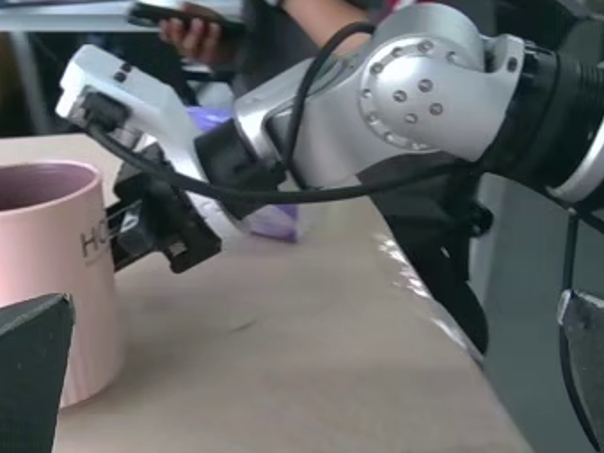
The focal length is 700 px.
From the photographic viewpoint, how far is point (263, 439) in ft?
0.987

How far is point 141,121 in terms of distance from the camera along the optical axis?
34.1cm

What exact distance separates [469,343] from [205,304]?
0.143m

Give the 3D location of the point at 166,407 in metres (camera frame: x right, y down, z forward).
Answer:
(-0.062, 0.083, 0.314)

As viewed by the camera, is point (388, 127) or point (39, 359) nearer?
point (39, 359)

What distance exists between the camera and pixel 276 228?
47.5cm

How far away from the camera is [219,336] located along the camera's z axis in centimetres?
36.3

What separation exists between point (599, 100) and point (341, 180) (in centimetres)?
12.0

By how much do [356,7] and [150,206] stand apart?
0.661 metres

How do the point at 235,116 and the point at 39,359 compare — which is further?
the point at 235,116

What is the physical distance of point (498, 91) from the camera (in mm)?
315

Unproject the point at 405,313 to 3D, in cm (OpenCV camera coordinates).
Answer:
(5.7, 4.8, 39.0)

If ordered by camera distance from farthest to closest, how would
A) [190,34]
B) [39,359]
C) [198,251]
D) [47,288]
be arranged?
[190,34], [198,251], [47,288], [39,359]

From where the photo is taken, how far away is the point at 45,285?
29.7 cm

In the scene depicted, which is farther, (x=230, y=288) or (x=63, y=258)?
(x=230, y=288)

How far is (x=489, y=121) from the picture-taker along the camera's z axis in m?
0.317

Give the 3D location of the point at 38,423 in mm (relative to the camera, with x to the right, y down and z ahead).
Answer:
(-32, 24, 81)

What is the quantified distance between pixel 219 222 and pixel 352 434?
0.132m

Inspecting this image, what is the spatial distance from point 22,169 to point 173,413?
14.3 cm

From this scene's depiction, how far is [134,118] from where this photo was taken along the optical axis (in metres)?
0.339

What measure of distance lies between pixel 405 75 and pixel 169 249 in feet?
0.485

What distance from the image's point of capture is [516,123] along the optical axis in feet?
1.043

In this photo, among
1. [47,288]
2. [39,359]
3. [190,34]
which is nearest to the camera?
[39,359]
